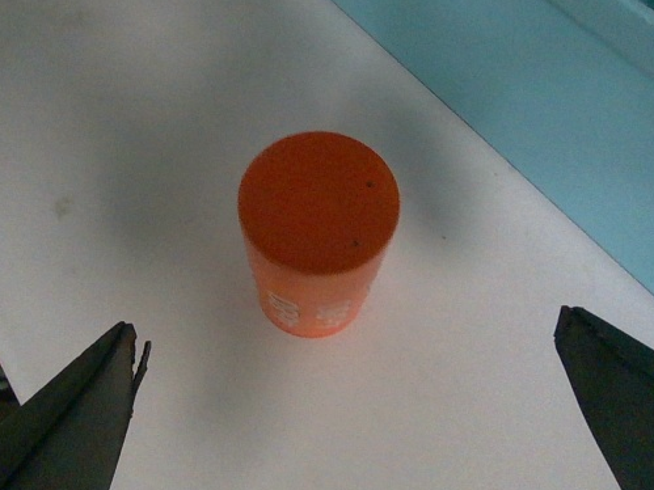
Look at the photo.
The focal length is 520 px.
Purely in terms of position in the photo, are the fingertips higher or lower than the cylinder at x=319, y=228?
lower
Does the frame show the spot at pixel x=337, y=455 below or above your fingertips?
below
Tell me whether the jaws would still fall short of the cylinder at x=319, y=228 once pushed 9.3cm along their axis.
no
